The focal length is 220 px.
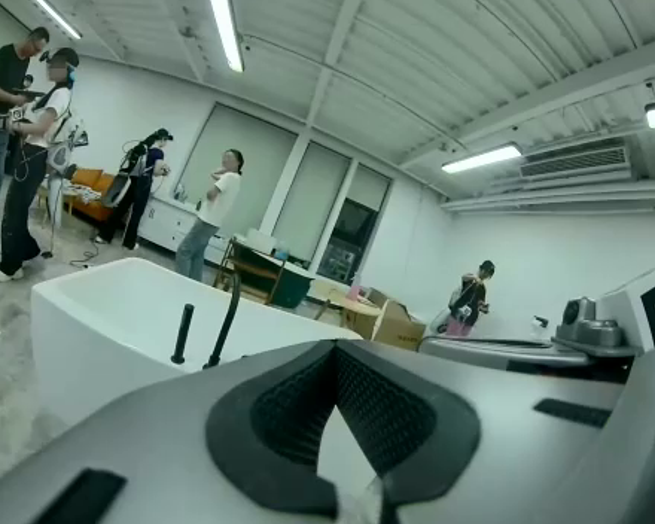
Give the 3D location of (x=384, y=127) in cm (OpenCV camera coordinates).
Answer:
(82.1, -190.5, 279.5)

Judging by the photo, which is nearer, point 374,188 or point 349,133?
point 349,133

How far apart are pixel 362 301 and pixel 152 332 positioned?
142.2cm

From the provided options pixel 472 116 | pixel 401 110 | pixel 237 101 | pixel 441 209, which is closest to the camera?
pixel 472 116

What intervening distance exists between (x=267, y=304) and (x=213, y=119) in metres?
3.062

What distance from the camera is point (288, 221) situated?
3.601m

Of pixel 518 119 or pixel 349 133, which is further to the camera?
pixel 349 133

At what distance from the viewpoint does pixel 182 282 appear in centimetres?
117.5

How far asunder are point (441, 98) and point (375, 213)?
2.245m

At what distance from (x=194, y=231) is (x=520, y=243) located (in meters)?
4.163

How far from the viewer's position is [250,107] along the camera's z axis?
120.62 inches

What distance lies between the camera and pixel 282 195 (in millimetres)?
3415

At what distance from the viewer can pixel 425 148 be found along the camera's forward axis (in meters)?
2.824

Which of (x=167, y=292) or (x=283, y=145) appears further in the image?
(x=283, y=145)

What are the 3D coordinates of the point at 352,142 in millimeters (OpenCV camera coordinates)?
(398, -1930, 3296)

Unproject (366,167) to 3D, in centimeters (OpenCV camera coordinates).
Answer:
(70.0, -166.3, 370.4)

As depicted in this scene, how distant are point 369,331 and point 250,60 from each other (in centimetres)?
379.0

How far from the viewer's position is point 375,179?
12.431 ft

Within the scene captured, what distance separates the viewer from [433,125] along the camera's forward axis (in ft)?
6.649

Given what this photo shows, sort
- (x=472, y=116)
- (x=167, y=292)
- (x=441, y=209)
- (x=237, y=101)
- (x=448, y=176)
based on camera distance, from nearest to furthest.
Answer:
1. (x=167, y=292)
2. (x=472, y=116)
3. (x=237, y=101)
4. (x=448, y=176)
5. (x=441, y=209)

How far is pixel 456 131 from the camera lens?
2173 mm

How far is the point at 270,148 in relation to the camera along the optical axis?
3333 mm

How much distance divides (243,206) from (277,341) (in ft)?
8.895
